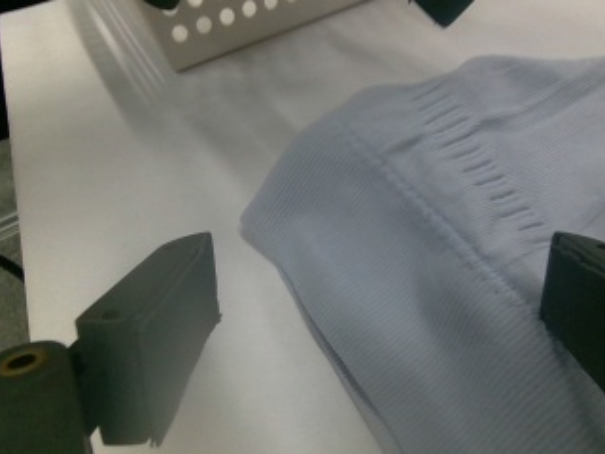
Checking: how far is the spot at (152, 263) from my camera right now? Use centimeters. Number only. 8.6
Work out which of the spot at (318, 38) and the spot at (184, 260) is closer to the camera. spot at (184, 260)
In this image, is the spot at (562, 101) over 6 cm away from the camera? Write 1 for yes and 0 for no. 1
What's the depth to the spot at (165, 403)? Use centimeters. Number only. 7.4
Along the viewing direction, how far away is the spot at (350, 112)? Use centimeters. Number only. 14.7
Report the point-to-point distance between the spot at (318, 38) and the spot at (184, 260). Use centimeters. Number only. 22.4
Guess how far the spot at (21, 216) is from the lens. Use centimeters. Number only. 20.7
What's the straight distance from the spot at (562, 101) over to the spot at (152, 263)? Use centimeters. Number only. 15.5
